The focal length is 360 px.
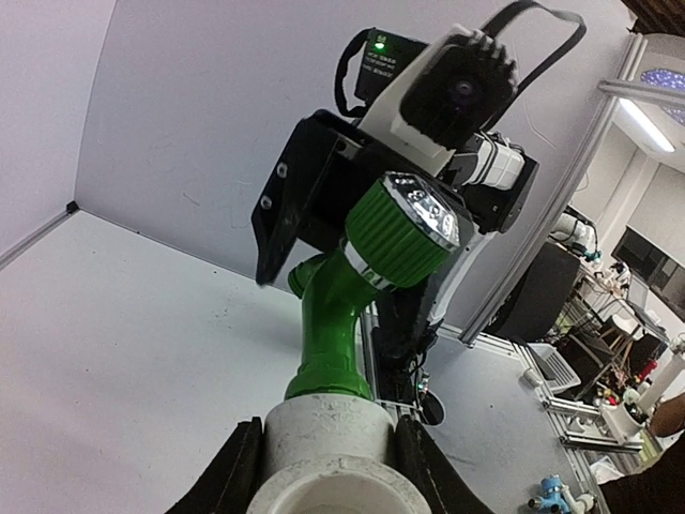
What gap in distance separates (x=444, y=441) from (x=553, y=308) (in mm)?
1255

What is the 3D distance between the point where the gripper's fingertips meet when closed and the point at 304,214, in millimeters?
116

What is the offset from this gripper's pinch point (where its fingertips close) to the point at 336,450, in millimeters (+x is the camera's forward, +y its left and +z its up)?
(-20, 0, 7)

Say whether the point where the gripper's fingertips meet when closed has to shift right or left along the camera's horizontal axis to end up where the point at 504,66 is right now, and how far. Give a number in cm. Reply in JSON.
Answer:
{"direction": "right", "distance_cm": 6.9}

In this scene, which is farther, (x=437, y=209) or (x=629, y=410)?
(x=629, y=410)

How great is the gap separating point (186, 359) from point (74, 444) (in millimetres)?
230

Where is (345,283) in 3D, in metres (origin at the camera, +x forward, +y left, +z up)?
(0.123, -0.004, -0.011)

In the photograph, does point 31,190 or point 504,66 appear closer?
point 504,66

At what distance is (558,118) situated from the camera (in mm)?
652

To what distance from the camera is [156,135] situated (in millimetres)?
675

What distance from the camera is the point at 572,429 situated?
2.353 ft

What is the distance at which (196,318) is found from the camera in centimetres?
60.9

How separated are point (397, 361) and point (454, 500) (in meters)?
0.64

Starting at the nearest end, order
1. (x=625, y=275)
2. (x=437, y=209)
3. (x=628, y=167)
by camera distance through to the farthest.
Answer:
(x=437, y=209) < (x=625, y=275) < (x=628, y=167)

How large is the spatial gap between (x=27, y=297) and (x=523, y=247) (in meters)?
1.02

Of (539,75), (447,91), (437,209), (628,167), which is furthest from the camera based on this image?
(628,167)

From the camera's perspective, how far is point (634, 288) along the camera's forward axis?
2.11 meters

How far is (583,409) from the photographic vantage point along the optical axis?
0.78 meters

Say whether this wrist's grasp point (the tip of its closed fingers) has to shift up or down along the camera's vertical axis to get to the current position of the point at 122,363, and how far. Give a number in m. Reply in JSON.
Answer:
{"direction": "down", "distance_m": 0.115}

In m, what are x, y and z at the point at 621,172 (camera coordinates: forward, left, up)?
(4.399, -4.519, 1.216)

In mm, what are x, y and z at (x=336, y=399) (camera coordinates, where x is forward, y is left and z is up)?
(85, -1, -37)

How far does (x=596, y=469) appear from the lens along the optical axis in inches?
24.04

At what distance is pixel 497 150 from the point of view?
1.398ft

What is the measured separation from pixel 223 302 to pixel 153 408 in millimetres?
283

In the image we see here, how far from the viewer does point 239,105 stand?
2.152 feet

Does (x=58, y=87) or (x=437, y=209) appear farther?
(x=58, y=87)

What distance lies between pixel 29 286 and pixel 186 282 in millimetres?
311
